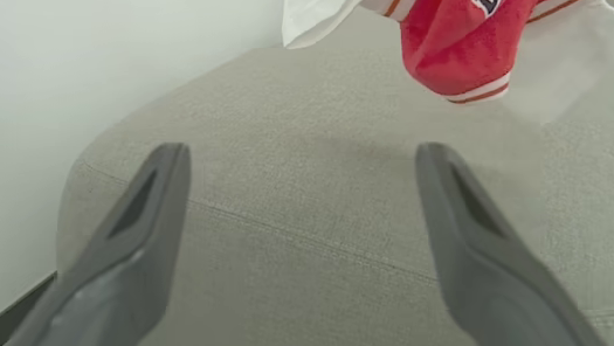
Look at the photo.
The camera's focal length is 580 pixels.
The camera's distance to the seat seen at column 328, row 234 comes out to 45 centimeters.
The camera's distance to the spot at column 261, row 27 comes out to 110 centimeters.
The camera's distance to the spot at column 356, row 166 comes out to 49 centimeters.
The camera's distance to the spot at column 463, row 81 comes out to 33 centimeters.
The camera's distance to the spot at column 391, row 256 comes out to 42 centimeters.
